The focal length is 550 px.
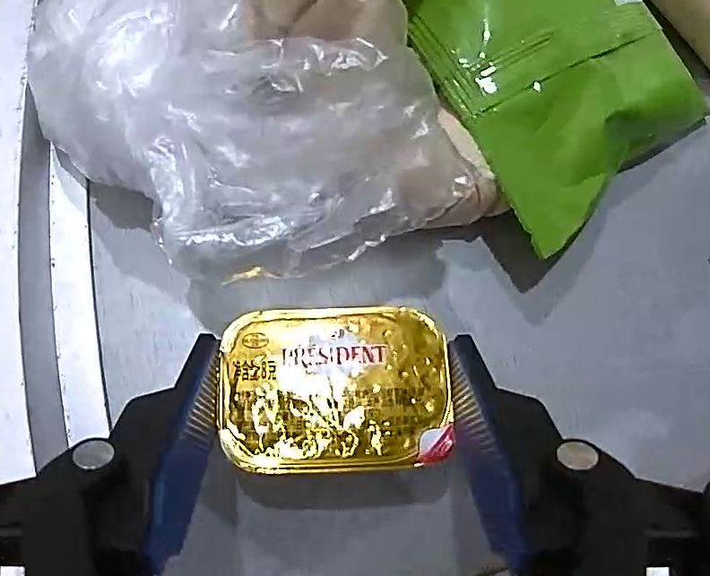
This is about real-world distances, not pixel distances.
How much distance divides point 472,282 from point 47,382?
10.8 centimetres

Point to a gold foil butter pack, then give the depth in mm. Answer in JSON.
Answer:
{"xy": [334, 391], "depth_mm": 113}

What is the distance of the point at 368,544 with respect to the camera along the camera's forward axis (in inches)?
4.65

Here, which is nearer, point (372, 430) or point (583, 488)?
point (583, 488)

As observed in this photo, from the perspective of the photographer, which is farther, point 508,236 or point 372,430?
point 508,236

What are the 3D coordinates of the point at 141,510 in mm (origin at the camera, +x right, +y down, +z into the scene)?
(-30, 33, 71)

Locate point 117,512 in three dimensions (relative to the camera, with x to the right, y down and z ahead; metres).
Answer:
(-0.034, 0.034, 0.070)

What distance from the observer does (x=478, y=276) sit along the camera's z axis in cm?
14.1

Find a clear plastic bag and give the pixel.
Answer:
(239, 83)

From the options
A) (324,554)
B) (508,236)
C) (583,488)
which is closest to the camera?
(583,488)

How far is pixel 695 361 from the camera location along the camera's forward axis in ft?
0.46

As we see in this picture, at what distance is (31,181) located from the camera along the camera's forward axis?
12.4 centimetres

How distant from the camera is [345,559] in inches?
4.59

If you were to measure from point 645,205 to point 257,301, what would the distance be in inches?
4.72

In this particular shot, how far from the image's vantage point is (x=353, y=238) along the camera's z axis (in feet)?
0.34

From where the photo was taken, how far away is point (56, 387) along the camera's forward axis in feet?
0.39

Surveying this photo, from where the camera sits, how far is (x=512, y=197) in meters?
0.12

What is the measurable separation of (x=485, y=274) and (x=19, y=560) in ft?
0.40

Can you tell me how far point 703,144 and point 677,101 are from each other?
0.03 metres
